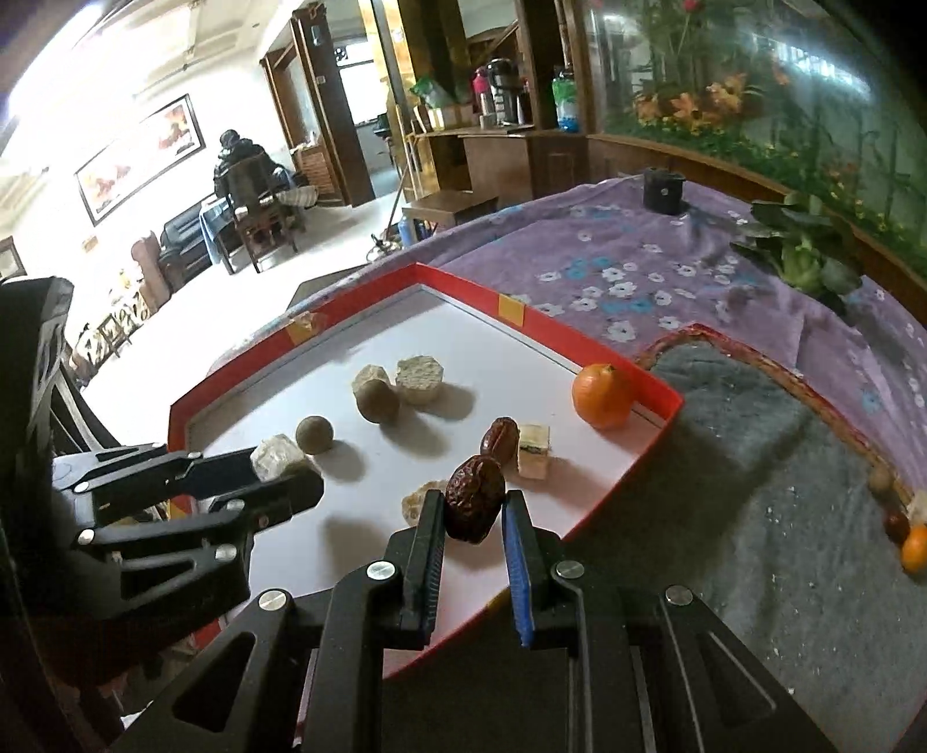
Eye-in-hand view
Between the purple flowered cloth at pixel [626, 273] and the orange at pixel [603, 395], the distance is 20.2 cm.
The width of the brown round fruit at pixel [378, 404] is 2.3 cm.
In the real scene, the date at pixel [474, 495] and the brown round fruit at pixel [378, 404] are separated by 10.3 cm, point to point.
